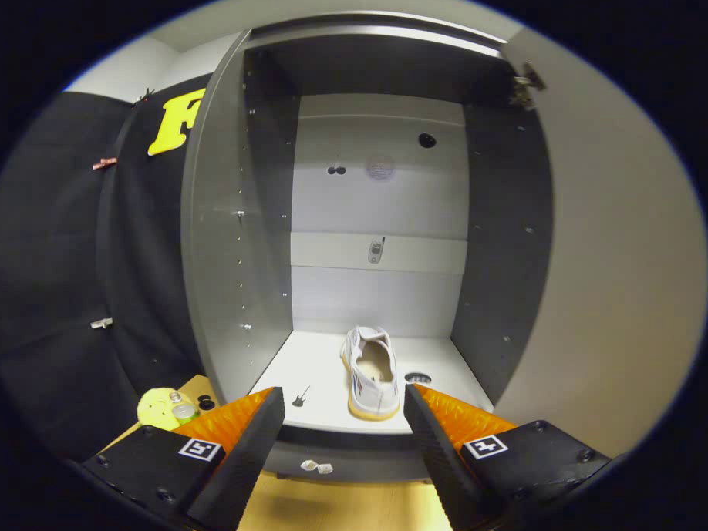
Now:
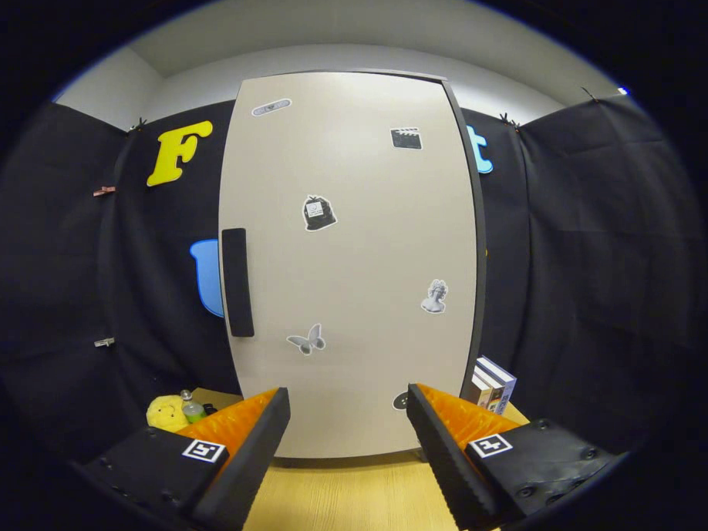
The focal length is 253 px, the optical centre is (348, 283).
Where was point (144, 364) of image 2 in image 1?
[143, 345]
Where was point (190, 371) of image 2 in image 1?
[187, 353]
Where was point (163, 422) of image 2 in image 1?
[155, 420]
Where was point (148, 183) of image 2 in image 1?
[149, 152]
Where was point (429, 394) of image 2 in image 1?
on the gripper
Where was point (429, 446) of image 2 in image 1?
on the gripper
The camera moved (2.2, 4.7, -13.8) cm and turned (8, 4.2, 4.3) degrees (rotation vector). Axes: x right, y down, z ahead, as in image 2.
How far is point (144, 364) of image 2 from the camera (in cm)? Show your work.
In image 1: (143, 345)
Lens distortion: too large to triangulate
Depth by eye ~ 74.9 cm
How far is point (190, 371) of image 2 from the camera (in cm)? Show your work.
In image 1: (187, 353)
Lens distortion: too large to triangulate
Depth by eye ~ 79.8 cm
